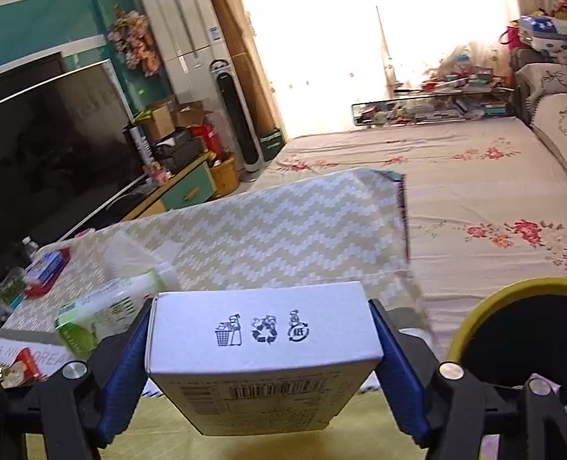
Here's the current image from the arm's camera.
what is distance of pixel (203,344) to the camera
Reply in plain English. Around 0.3 feet.
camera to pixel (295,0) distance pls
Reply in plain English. I'd estimate 7.4 feet.
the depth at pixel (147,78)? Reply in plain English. It's 7.5 feet away.
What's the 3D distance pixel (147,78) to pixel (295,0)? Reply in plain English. I'd say 4.5 feet.
